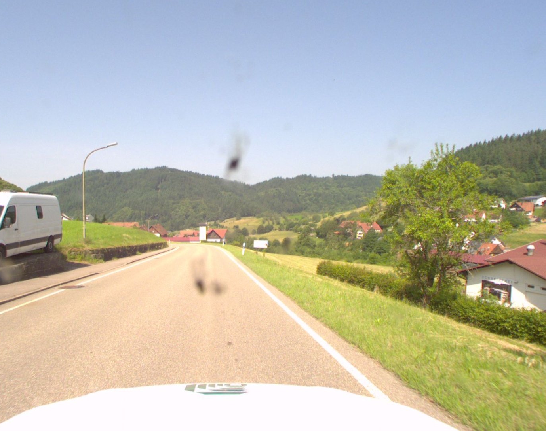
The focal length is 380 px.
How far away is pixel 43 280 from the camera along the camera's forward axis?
1233 centimetres

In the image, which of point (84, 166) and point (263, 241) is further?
point (263, 241)

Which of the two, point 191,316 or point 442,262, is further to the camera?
point 442,262

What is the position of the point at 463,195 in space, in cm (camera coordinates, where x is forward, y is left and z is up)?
(1952, -848, 82)

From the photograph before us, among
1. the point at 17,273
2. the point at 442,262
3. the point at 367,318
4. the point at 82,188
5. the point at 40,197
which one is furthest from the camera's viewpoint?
the point at 82,188

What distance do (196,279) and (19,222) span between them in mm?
6957

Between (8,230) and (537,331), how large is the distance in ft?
75.6

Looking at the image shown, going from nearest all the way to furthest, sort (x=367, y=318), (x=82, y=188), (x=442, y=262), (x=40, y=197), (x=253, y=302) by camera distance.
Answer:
(x=367, y=318) < (x=253, y=302) < (x=40, y=197) < (x=442, y=262) < (x=82, y=188)

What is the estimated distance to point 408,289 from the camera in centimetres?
2782

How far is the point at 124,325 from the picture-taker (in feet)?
20.6

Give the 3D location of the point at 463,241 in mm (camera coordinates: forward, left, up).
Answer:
(17803, -7814, -1150)

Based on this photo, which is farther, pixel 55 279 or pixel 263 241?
pixel 263 241

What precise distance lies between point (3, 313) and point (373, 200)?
663 inches

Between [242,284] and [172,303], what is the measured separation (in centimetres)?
363

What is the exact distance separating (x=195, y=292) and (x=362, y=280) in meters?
24.9

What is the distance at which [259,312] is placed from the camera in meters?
7.68

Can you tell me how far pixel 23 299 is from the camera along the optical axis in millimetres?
8993

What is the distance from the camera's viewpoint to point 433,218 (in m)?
17.2

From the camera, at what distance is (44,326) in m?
6.19

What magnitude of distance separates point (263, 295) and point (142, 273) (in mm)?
8384

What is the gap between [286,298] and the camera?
9571mm

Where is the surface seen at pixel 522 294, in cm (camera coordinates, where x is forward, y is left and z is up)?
(3350, -1904, -628)

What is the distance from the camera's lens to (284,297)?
31.6 feet
